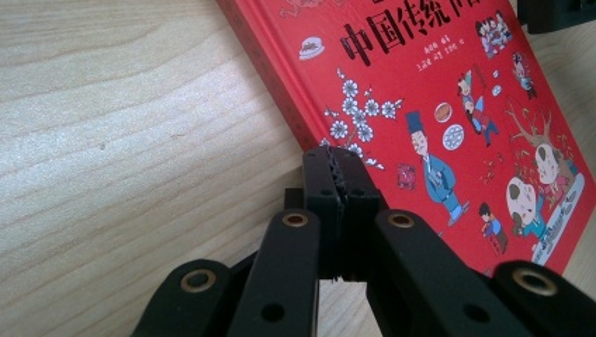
The red cover located at (436, 91) from pixel (165, 257), distance?
=> My estimate is 12.7 centimeters.
Estimate depth: the red cover located at (436, 91).
=> Estimated at 13.7 centimeters.
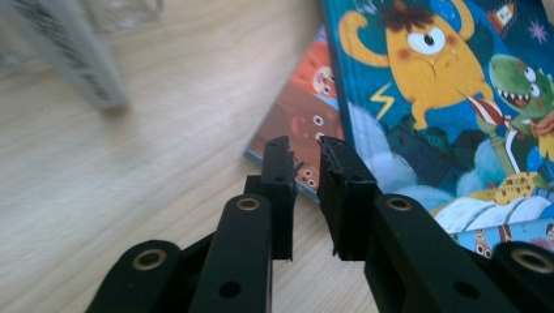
Pixel (456, 46) from the red book located at (301, 111), distance?
=> My estimate is 13.0 centimeters.
Estimate depth: pixel (401, 46).
=> Estimated at 17.8 centimeters.
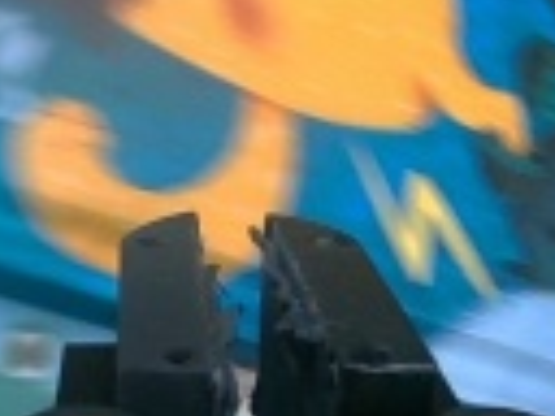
Pixel (97, 249) from pixel (136, 84), distance?
=> My estimate is 2.4 centimeters.
Estimate depth: pixel (106, 19).
=> Estimated at 12.7 centimeters.
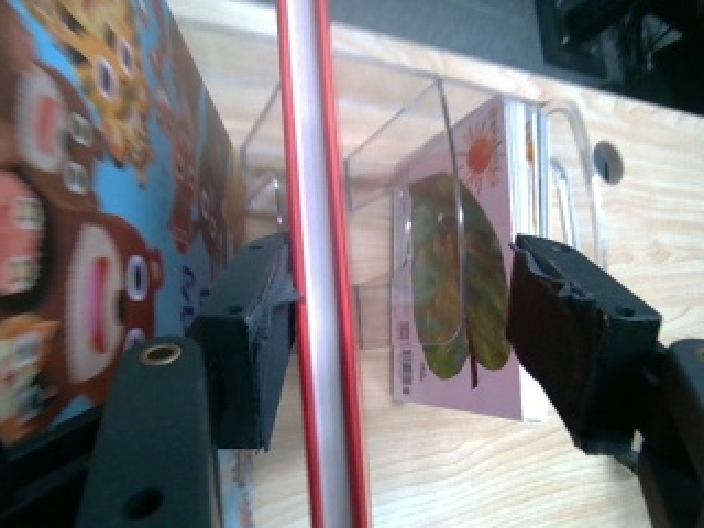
Pixel (117, 119) from pixel (251, 168), distance?
=> My estimate is 22.3 centimeters.
Estimate depth: pixel (535, 449).
=> Estimated at 40.4 centimeters.
